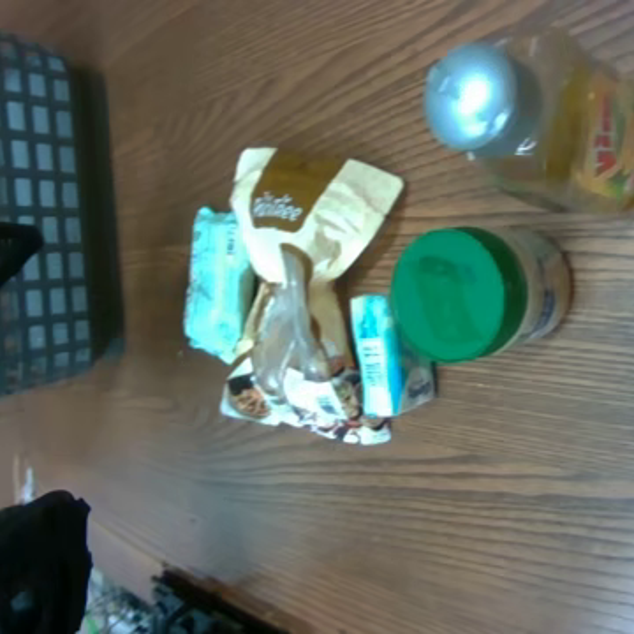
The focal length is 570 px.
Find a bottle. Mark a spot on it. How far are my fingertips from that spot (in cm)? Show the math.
Where the fingertips would meet: pixel (384, 524), depth ≈ 9.5 cm
Bottle: pixel (553, 122), depth ≈ 18.5 cm
Ahead = object depth - fingertip depth = 18.5 - 9.5 = 9.0 cm
Right of the fingertips ≈ 5.5 cm
Down from the fingertips ≈ -9.7 cm
Total distance = √(ahead² + right² + down²) = √(9.0² + 5.5² + (-9.7)²) = 14.3 cm
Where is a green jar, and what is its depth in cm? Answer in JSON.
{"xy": [483, 279], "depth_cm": 26.2}
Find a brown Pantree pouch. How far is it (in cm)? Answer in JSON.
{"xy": [310, 203], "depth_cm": 37.5}
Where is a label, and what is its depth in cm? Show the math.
Position in the image: (615, 169)
Opposite edges: (612, 197), (630, 82)
Span in pixels = √((630 - 612)² + (197 - 82)²) = 116 px
Real span ≈ 4.7 cm
Depth = focal length × real span / span in pixels = 570 × 4.7 / 116 = 23.1 cm
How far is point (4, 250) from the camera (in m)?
0.371
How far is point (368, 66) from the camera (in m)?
0.394
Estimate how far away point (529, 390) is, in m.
0.343
